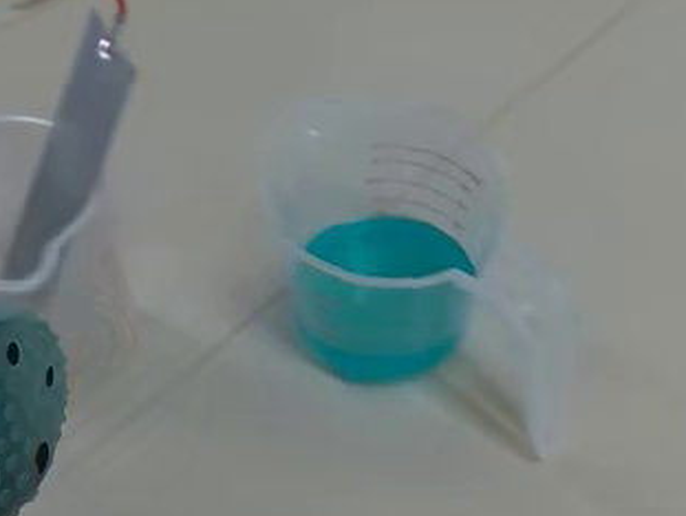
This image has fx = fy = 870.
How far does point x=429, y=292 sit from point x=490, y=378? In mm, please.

72 millimeters

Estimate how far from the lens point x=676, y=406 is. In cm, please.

35.8 centimeters

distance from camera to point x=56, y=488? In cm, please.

34.8 centimeters

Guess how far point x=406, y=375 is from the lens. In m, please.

0.364 meters

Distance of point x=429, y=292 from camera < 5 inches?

no

